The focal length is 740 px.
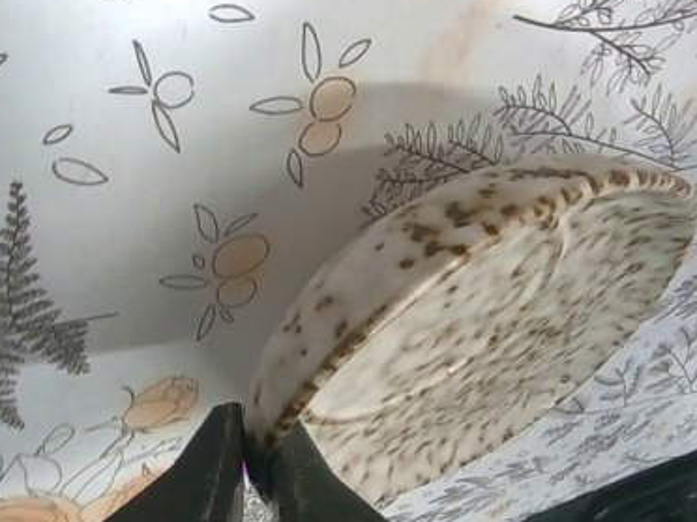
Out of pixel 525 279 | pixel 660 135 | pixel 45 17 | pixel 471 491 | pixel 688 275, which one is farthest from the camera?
pixel 471 491

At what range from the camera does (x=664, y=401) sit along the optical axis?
0.352 meters

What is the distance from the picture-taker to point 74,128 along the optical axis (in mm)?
116

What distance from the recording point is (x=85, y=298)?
0.138m

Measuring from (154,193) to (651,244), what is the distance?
11.5cm

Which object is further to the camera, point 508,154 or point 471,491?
point 471,491

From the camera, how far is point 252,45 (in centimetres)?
12.4

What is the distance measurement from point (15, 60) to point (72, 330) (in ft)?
0.184

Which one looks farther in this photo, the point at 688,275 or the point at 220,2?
the point at 688,275

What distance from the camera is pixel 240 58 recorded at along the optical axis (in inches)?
4.90

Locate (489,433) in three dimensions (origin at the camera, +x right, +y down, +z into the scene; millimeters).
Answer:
(45, 56, 239)

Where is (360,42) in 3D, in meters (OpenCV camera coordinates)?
(0.002, -0.038, 0.136)

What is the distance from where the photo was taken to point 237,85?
12.7 cm

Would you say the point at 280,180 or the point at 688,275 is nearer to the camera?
the point at 280,180

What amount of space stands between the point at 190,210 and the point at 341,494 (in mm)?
65

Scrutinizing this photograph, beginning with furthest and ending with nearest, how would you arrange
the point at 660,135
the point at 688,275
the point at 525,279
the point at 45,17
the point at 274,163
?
the point at 688,275, the point at 660,135, the point at 525,279, the point at 274,163, the point at 45,17

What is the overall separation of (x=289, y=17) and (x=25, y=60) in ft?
0.142

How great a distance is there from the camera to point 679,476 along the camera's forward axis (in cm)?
44.6

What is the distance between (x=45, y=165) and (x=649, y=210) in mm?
120

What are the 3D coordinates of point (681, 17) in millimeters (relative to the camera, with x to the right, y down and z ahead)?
(73, -53, 178)

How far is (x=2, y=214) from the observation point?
11.8cm

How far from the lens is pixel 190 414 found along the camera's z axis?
177 millimetres

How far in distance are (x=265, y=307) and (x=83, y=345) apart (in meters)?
0.042
